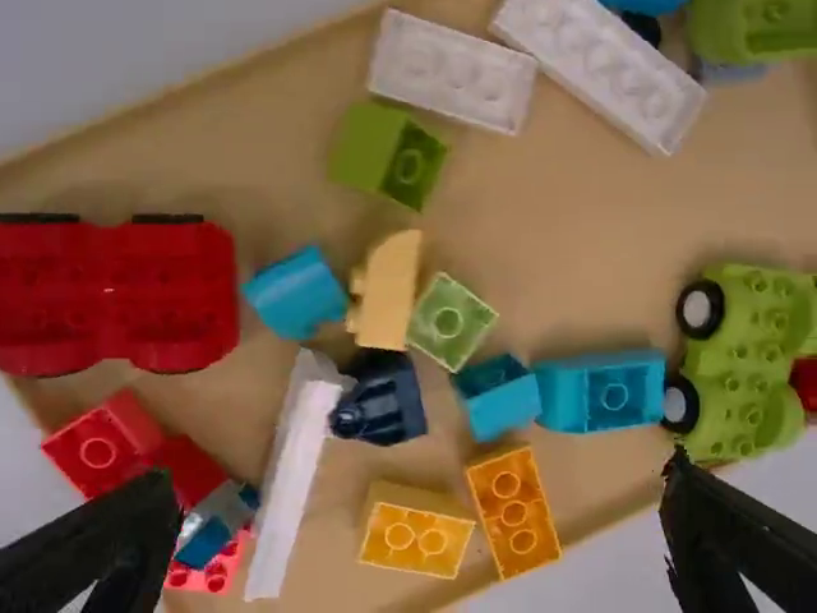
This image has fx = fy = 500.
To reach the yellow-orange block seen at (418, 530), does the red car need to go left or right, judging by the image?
right
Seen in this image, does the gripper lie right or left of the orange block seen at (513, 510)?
left
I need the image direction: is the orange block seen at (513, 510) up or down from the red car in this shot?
down
